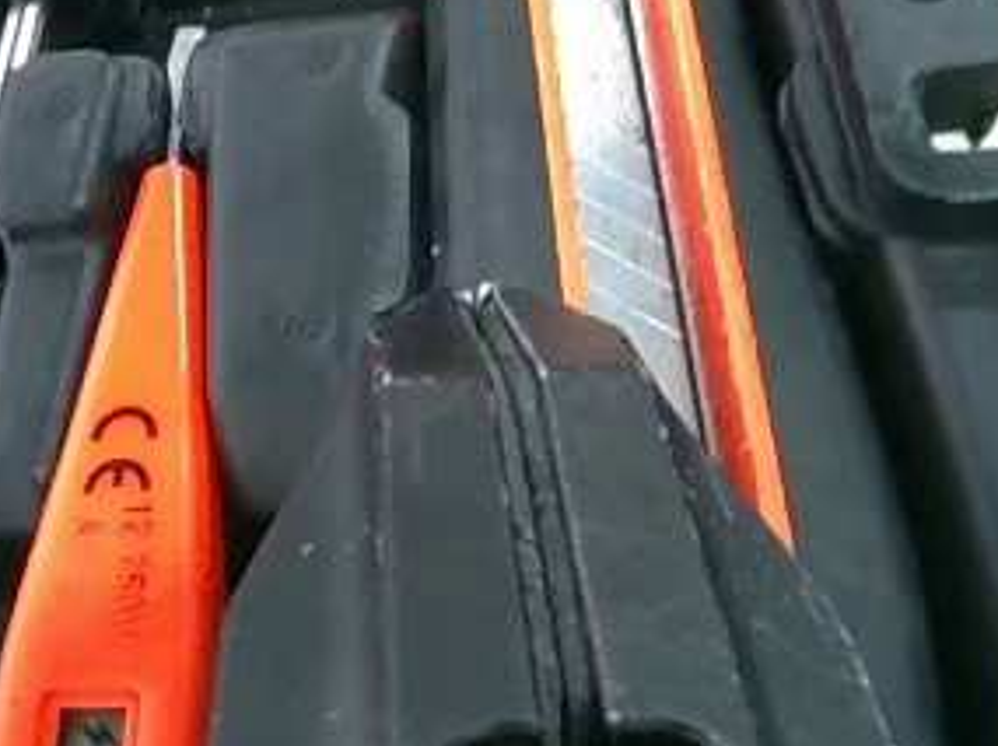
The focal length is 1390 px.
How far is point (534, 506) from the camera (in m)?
0.067
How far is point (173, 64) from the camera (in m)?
0.140
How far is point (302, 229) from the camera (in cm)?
12.1
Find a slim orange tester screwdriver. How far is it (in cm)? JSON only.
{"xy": [96, 740], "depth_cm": 10.2}
